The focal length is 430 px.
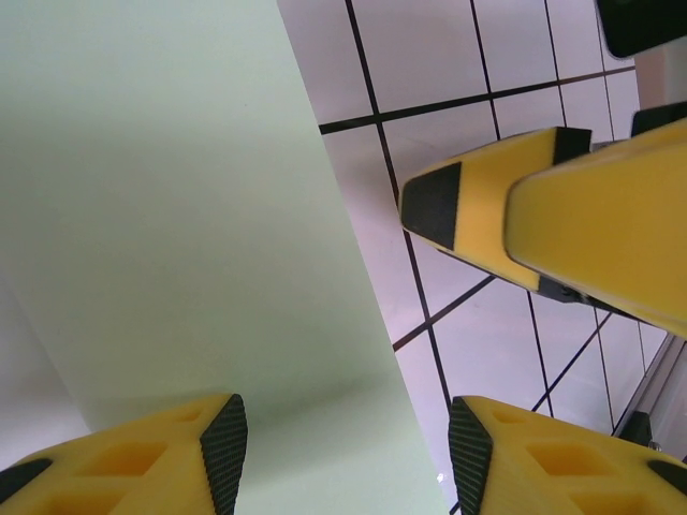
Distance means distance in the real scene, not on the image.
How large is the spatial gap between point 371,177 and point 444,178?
52 mm

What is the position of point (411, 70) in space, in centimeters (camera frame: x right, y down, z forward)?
(3.4, -9.2, 20.4)

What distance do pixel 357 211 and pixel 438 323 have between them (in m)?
0.075

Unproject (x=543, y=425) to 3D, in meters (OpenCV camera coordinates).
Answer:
(0.036, 0.029, 0.074)

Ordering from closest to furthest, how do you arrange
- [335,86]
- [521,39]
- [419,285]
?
1. [335,86]
2. [419,285]
3. [521,39]

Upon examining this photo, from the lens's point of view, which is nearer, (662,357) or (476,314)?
(476,314)

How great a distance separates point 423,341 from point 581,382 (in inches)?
7.83

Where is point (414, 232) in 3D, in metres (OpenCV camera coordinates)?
(0.024, -0.009, 0.141)

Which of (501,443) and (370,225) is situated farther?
(370,225)

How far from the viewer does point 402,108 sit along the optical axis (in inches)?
7.84

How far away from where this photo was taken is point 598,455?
0.213 ft

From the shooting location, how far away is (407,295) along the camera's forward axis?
19.9cm

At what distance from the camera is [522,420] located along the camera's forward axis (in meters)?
0.076

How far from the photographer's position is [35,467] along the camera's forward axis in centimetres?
6.2

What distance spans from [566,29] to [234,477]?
1.231 feet

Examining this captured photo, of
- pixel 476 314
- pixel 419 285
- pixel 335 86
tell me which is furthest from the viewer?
pixel 476 314

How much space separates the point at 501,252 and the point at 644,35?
0.081 m

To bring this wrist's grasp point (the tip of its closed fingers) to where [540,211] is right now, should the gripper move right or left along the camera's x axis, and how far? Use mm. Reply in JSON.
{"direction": "right", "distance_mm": 35}

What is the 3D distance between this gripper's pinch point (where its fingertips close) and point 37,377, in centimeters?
8.1

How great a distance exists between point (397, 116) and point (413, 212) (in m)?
0.077

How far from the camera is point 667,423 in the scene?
0.474m

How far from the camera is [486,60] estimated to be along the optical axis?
0.247 meters

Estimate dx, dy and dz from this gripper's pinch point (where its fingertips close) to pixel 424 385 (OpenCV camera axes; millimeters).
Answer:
(39, 27, 113)

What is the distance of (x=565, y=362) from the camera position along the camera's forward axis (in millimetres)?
309

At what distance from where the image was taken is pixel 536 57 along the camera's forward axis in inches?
11.32

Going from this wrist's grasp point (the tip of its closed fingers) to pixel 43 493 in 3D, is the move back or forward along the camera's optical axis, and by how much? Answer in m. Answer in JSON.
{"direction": "back", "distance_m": 0.038}
